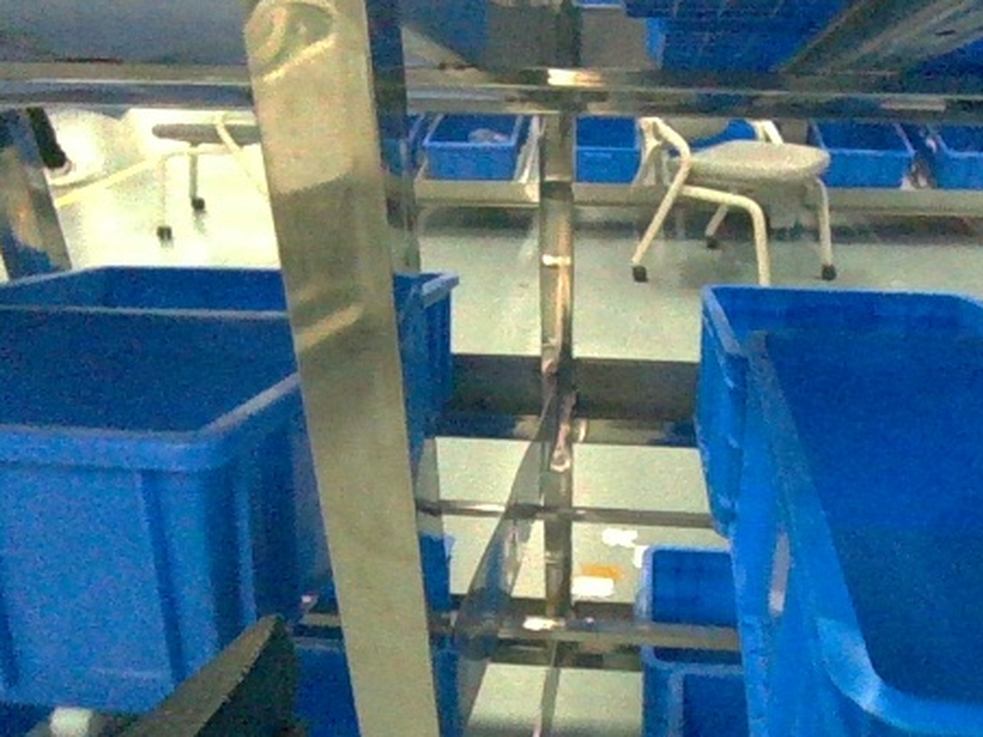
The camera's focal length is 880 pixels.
Right now, the shiny upright post at pixel (344, 455) is 0.251 m from the gripper tips.
